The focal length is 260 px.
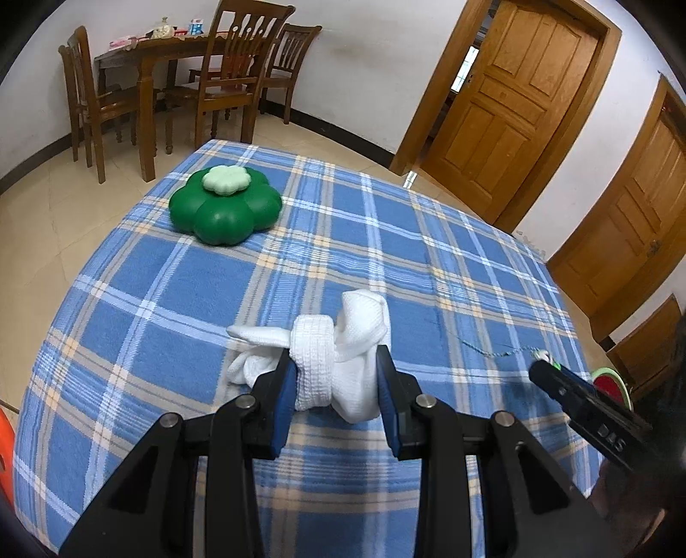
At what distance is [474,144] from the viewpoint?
1.59 metres

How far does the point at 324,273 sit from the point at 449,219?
0.22 metres

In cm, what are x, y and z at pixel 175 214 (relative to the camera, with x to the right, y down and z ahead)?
(-12.5, -5.2, 16.8)

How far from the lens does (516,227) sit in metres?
1.47

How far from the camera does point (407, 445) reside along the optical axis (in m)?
0.06

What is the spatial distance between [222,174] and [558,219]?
1889mm

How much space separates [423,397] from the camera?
7.6 cm

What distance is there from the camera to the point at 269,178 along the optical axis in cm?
25.9

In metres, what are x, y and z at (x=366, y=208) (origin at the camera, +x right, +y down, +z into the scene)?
(0.028, -0.079, 0.271)

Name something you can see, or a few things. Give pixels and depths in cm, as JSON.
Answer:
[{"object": "cloth", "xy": [386, 240], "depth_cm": 24.4}, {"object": "sock", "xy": [338, 365], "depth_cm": 10.5}]

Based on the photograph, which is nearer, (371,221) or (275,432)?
(275,432)

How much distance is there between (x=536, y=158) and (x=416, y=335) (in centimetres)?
189.7

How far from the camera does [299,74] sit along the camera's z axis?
1612 mm

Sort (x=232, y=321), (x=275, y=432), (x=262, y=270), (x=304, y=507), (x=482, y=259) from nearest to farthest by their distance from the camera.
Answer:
(x=275, y=432) → (x=304, y=507) → (x=232, y=321) → (x=262, y=270) → (x=482, y=259)

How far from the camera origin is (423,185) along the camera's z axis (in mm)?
1798

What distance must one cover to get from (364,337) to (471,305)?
0.16m

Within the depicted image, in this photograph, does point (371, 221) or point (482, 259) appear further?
point (482, 259)

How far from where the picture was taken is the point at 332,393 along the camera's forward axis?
0.339 ft
